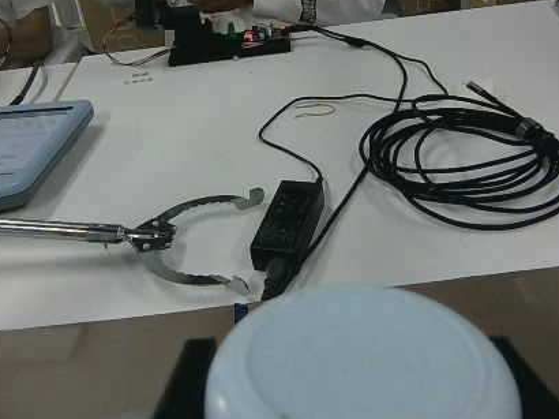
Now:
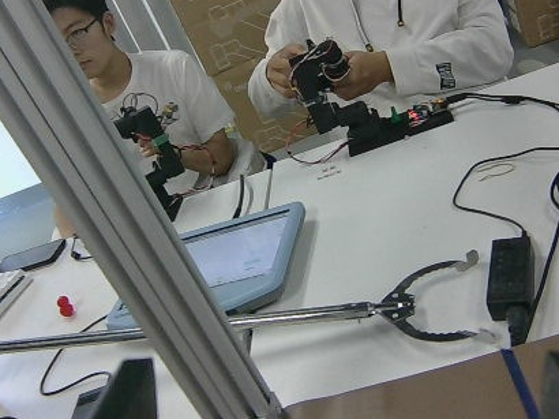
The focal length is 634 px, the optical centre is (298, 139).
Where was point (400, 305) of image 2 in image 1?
[156, 234]
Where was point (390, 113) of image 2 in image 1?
[226, 30]
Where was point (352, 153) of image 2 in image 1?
[172, 63]
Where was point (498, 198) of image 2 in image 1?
[306, 138]
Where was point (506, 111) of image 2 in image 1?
[346, 52]
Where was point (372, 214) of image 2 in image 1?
[168, 131]
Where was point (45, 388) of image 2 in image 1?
out of view
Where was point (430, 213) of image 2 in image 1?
[230, 141]
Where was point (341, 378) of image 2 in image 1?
[60, 309]
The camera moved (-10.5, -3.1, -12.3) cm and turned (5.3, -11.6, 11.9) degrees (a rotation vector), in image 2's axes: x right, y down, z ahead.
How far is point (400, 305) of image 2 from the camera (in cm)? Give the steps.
In image 1: (156, 234)
Lens distortion: small
Corrected for the turn = (156, 234) rotated by (-5.3, 11.6, -11.9) degrees = (313, 306)
Shift in x = 313 - 400 = -87 px
Pixels from centre = 313 - 298 = 15 px
Depth = (focal length * move right - pixels from centre * move ahead) / shift = (634 * (-10.5) - 15 * (-12.3)) / (-87) = (-6657 - (-184.5)) / (-87) = -6472.5 / (-87) = 74.4 cm
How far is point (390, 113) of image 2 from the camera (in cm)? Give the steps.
In image 1: (226, 30)
Lens distortion: small
Corrected for the turn = (226, 30) rotated by (-5.3, 11.6, -11.9) degrees = (339, 93)
Shift in x = 339 - 390 = -51 px
Pixels from centre = 339 - 298 = 41 px
Depth = (focal length * move right - pixels from centre * move ahead) / shift = (634 * (-10.5) - 41 * (-12.3)) / (-51) = (-6657 - (-504.3)) / (-51) = -6152.7 / (-51) = 120.6 cm
